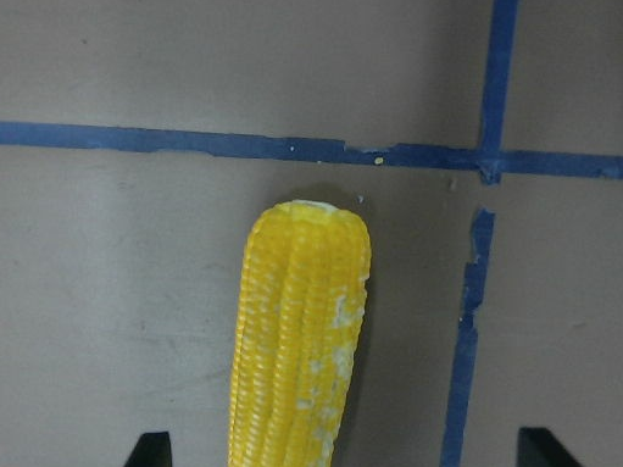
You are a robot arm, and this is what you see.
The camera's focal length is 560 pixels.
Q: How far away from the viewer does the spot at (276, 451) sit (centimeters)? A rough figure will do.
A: Maybe 23 centimeters.
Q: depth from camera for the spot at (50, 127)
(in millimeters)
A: 246 millimeters, roughly.
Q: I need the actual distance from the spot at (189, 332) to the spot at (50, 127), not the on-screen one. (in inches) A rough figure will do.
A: Around 4 inches, point to point.
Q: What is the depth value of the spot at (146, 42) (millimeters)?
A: Roughly 238 millimeters.
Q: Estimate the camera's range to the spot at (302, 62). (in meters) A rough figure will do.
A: 0.24 meters from the camera.
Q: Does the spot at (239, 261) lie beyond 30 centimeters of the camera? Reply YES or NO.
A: NO
